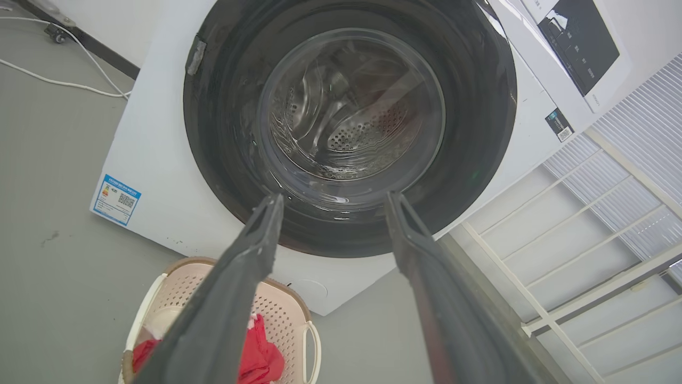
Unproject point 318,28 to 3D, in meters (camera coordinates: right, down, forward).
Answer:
(-0.028, -0.216, 0.356)

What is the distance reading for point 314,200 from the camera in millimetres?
526

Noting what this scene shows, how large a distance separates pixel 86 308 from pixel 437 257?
0.637 metres

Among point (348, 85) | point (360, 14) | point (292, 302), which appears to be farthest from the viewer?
point (292, 302)

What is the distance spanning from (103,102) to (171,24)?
0.664 metres

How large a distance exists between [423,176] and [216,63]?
374 millimetres

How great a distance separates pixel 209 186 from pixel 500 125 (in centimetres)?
48.1

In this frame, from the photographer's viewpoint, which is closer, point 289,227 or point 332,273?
point 289,227

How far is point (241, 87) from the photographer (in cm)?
38.8

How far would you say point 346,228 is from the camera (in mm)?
516

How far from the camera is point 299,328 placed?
55.0cm

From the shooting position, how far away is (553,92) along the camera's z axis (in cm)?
41.0

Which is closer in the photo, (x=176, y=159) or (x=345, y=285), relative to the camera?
(x=176, y=159)

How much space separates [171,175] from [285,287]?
1.044 ft

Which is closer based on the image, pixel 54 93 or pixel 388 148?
pixel 388 148

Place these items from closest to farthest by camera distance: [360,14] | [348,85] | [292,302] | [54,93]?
[360,14], [348,85], [292,302], [54,93]

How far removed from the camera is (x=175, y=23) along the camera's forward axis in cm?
34.9

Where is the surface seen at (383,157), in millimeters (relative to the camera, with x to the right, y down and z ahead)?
(89, -56, 524)

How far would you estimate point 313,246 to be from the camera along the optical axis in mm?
521

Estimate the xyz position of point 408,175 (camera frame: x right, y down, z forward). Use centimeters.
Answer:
(13.4, -2.0, 50.2)

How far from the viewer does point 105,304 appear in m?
0.467

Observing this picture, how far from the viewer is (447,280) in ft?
0.210

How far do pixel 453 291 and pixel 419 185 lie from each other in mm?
438
